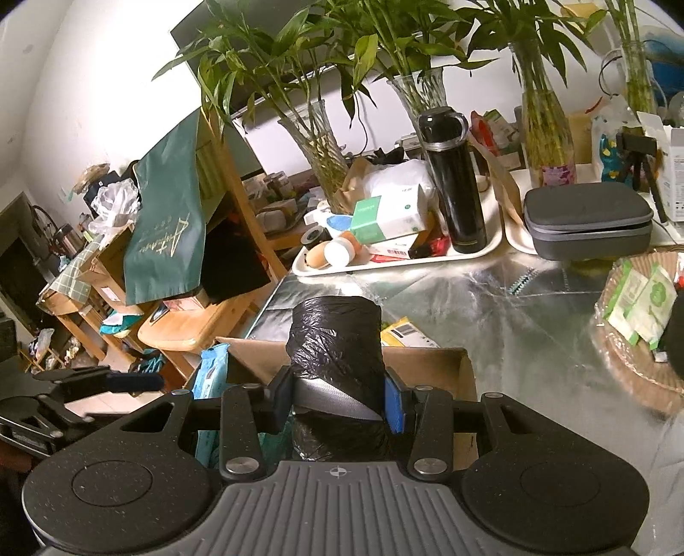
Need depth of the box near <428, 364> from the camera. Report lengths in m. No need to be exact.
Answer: 0.21 metres or so.
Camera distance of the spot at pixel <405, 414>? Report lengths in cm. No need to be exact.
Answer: The spot at pixel <405, 414> sits about 9 centimetres away.
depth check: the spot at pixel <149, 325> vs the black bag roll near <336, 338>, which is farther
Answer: The spot at pixel <149, 325> is the farther one.
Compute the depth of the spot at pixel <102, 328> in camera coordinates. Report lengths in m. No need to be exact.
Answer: Roughly 1.12 metres.
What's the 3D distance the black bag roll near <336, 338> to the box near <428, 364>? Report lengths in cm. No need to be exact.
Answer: roughly 11 centimetres
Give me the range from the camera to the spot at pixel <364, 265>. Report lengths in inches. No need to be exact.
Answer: Roughly 23 inches from the viewpoint.
